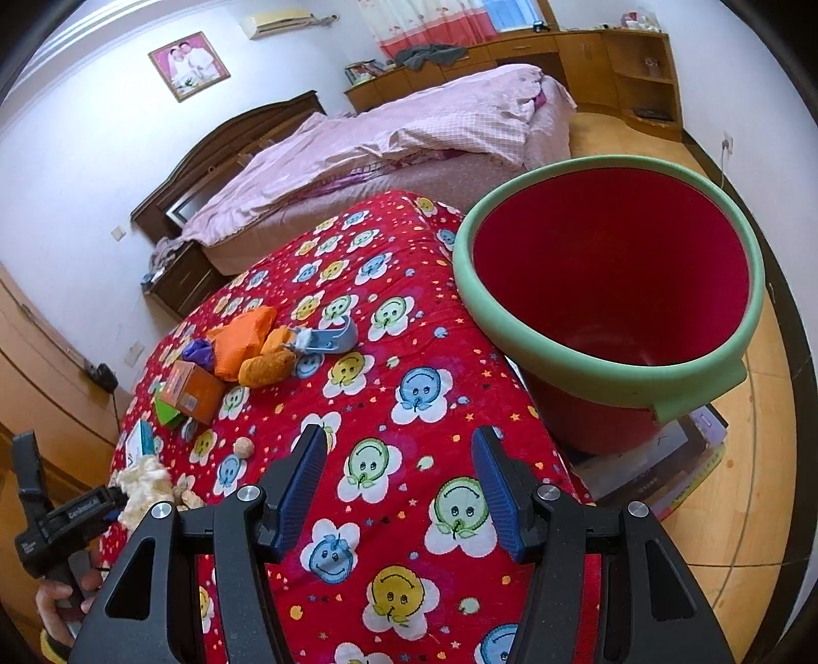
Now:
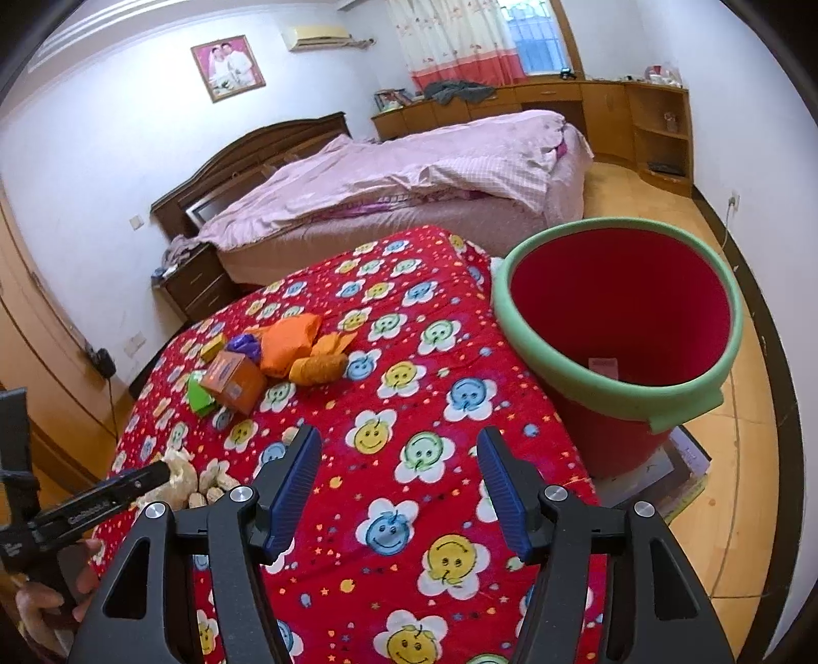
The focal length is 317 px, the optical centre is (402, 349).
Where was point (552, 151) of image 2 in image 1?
[530, 102]
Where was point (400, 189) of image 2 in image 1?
[372, 158]
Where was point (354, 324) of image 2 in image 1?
[306, 312]
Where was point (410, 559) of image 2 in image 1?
[354, 589]
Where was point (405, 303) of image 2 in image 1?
[358, 281]
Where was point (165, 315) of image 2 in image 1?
[160, 319]
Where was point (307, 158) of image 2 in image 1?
[282, 141]
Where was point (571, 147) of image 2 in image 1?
[550, 97]
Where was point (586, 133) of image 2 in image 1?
[566, 84]
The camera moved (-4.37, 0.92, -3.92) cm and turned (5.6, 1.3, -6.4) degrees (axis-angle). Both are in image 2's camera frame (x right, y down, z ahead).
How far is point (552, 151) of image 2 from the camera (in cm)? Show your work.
Match in image 1: (530, 102)
Lens distortion: too large to triangulate
Depth by eye ≈ 89.0 cm
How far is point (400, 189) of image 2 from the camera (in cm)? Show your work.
Match in image 1: (372, 158)
Lens distortion: too large to triangulate
Depth by eye ≈ 89.0 cm
